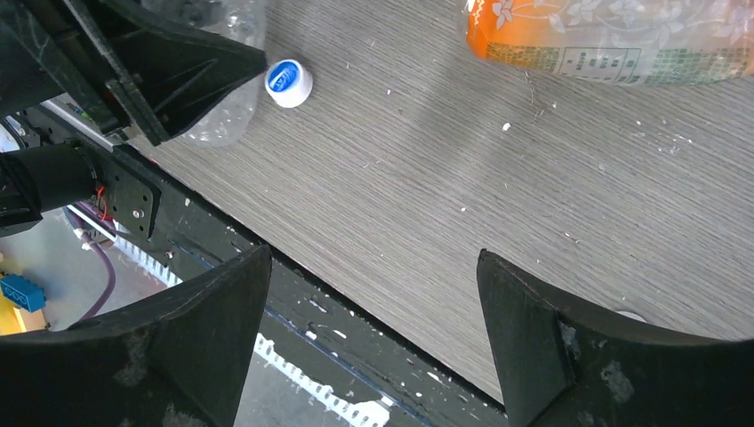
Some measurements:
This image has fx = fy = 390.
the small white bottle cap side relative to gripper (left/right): left
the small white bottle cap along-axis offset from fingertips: 16 centimeters
